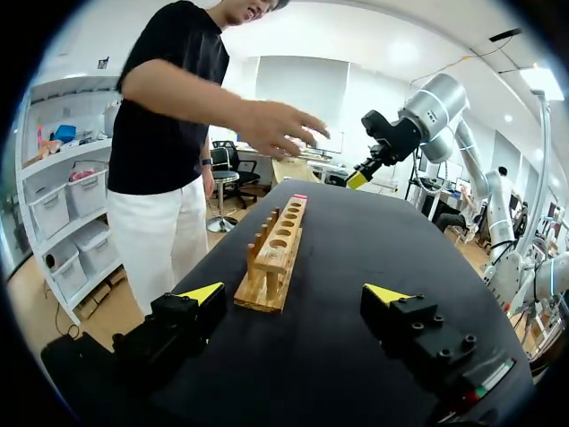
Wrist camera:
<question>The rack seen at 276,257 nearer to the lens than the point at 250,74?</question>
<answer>yep</answer>
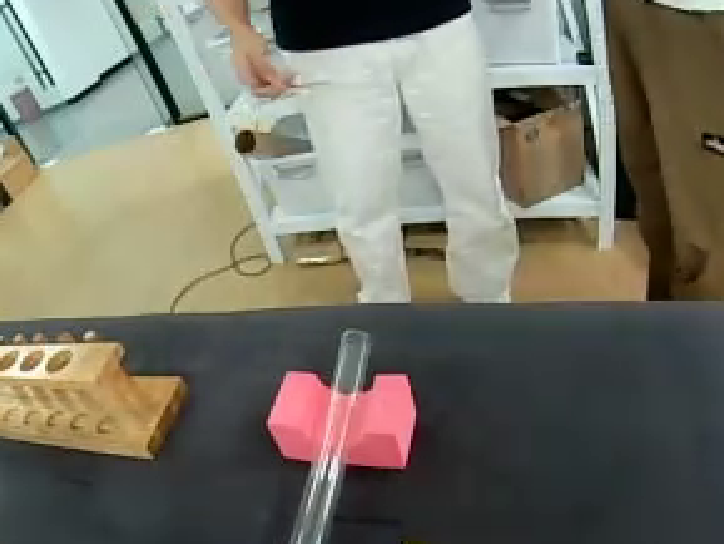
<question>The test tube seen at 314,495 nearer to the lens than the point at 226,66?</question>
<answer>yep</answer>
